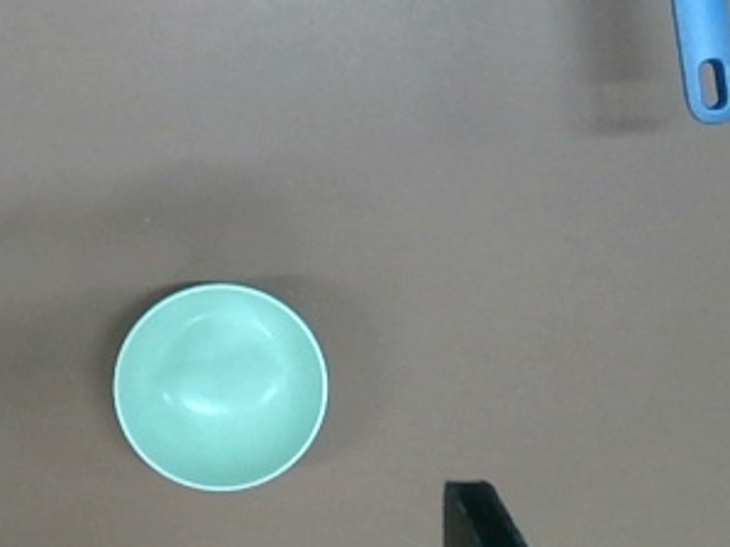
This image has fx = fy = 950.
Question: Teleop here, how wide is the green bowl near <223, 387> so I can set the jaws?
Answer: 13.9 centimeters, roughly.

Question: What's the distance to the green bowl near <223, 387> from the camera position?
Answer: Close to 63.5 centimeters.

